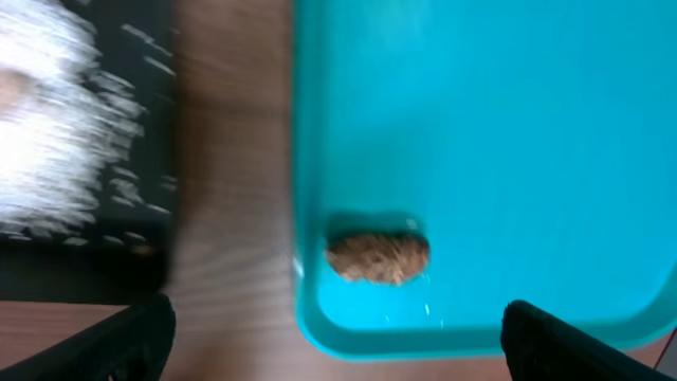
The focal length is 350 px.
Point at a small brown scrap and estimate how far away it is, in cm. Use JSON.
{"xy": [384, 258], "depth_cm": 20.1}
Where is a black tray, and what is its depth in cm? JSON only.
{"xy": [107, 271], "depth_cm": 20.0}
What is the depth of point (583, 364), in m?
0.07
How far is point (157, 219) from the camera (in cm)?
20.4
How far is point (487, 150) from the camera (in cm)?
21.0
